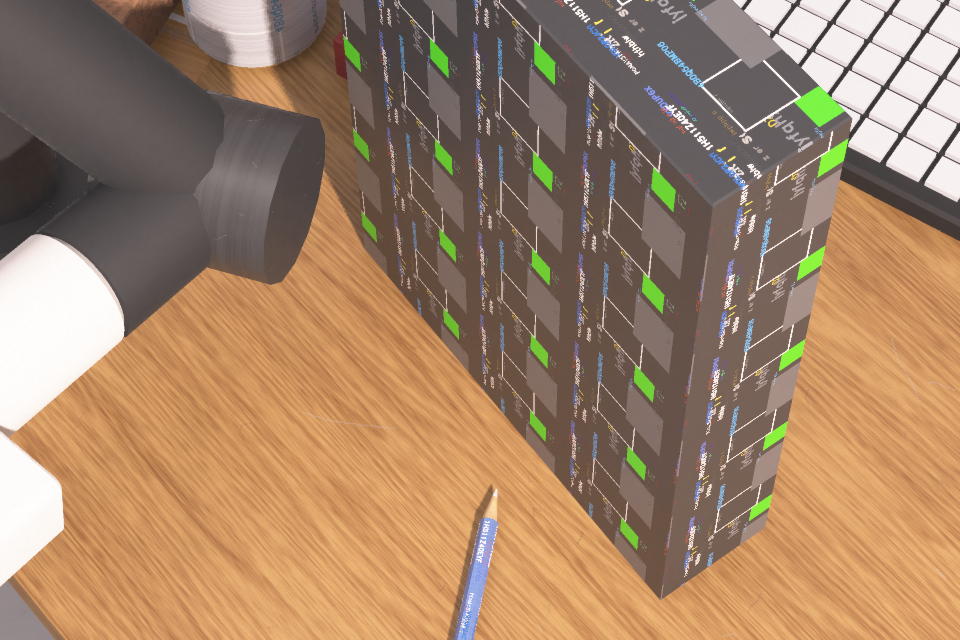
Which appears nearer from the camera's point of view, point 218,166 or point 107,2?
point 218,166

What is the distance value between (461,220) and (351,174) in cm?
16.3

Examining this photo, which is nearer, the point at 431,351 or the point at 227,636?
the point at 227,636

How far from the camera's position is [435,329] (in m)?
0.980

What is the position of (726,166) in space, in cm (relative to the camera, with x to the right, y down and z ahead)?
(7.3, -4.6, 68.2)

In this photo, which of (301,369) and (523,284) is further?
(301,369)

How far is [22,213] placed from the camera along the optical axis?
971 millimetres

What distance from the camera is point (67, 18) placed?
0.801 m

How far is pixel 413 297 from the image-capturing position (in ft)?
3.222

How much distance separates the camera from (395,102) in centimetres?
86.6

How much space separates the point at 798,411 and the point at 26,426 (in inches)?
12.77

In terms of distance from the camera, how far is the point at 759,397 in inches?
32.20

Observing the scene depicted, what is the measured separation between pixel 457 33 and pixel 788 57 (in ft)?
0.412

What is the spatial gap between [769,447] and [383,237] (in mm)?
203

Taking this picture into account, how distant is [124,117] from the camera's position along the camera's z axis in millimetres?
829

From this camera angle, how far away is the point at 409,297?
987 mm

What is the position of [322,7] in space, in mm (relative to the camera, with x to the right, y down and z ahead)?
(-73, -144, 1055)
